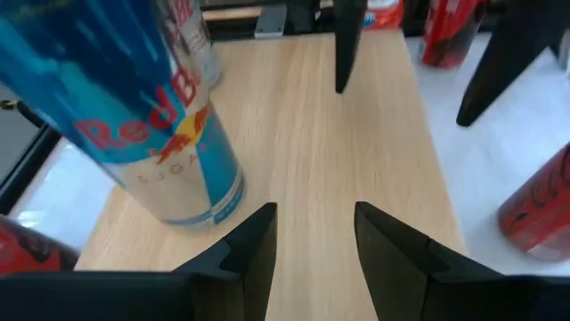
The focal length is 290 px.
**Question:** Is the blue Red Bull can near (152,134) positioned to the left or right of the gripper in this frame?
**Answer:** left

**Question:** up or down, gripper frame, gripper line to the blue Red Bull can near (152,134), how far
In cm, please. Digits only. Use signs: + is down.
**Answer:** -3.2

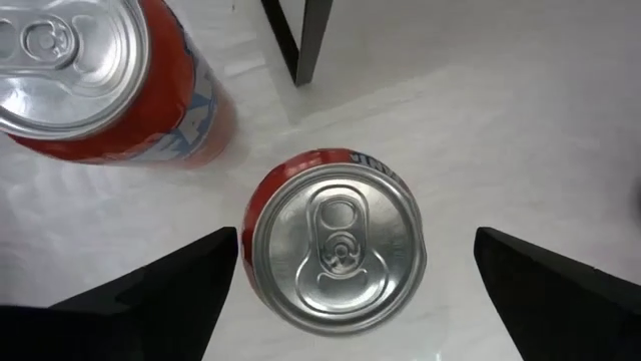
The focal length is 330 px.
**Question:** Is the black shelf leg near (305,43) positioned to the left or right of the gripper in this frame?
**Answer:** left

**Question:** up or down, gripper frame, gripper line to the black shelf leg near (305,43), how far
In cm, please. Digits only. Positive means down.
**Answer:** -6.5

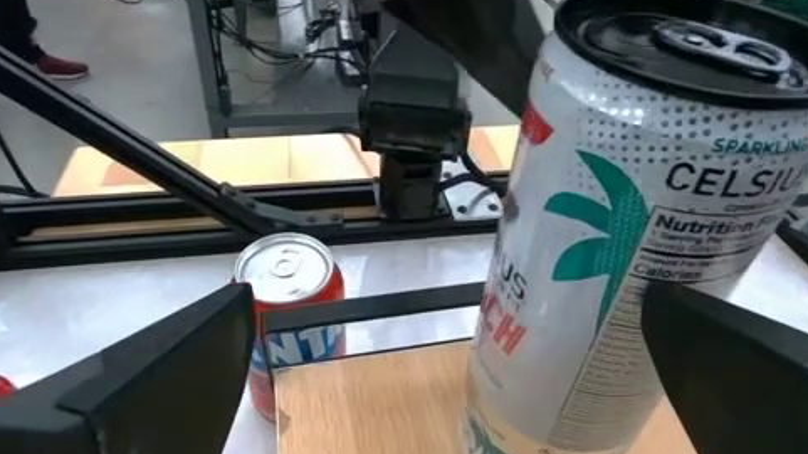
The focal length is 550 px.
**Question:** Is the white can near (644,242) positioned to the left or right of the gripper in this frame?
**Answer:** right

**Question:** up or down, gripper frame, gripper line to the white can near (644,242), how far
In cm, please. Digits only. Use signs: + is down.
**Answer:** -1.4

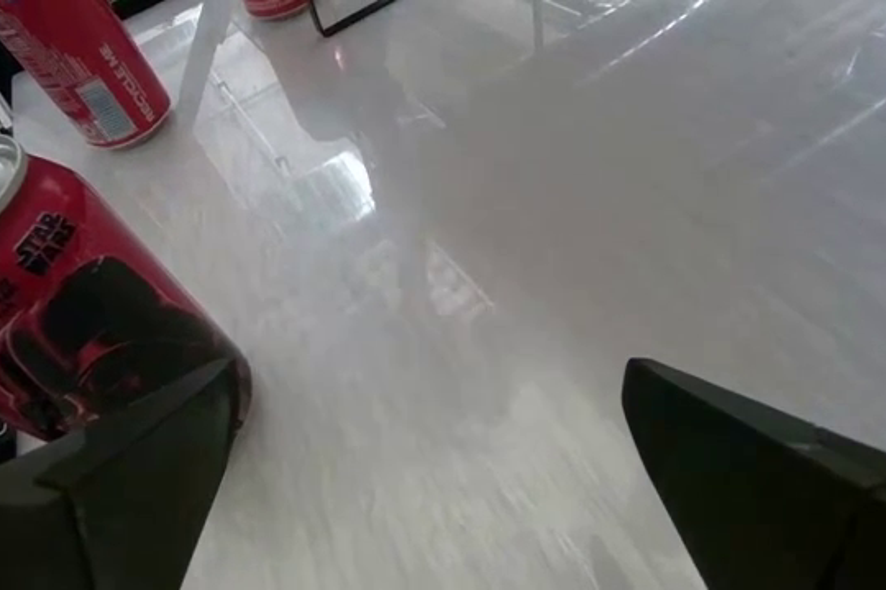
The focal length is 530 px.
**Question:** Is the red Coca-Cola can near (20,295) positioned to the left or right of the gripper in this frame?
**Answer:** left

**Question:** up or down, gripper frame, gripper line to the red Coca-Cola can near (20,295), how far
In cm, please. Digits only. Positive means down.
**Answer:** -1.3

